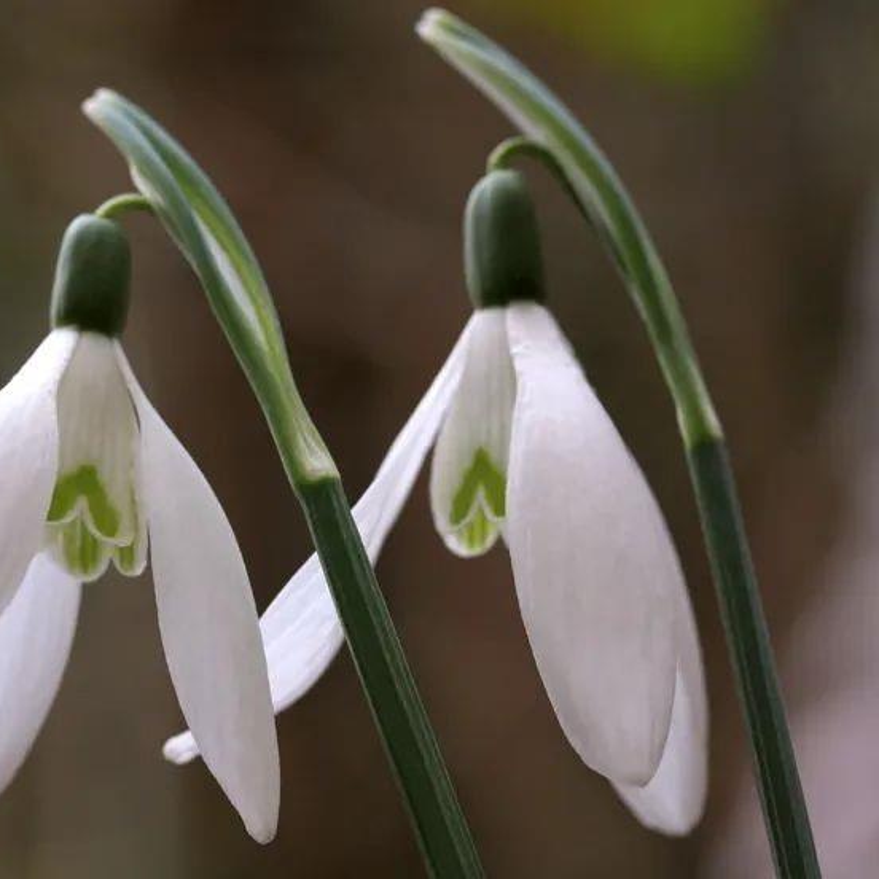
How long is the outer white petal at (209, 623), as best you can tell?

2.1 cm

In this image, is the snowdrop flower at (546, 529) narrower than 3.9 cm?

yes

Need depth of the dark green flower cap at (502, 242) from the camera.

10.0 cm

